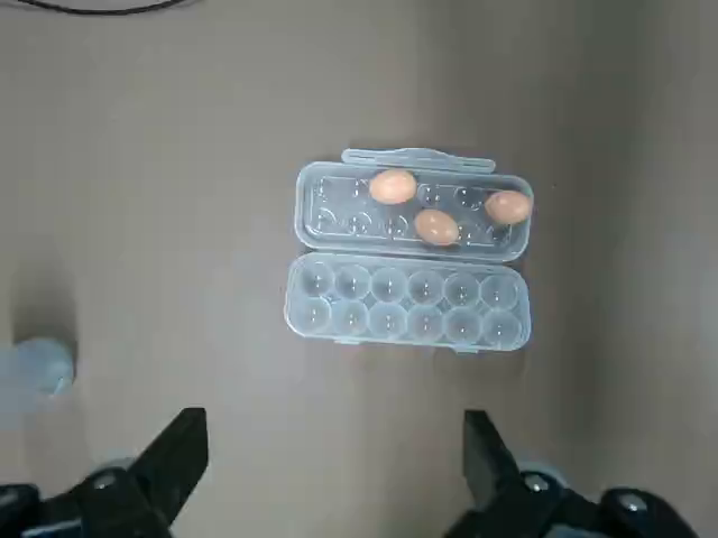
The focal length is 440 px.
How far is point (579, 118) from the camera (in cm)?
55.4
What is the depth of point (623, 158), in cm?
55.9
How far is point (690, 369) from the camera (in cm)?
59.2
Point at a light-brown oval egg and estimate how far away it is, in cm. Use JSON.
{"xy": [438, 229], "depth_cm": 54.5}
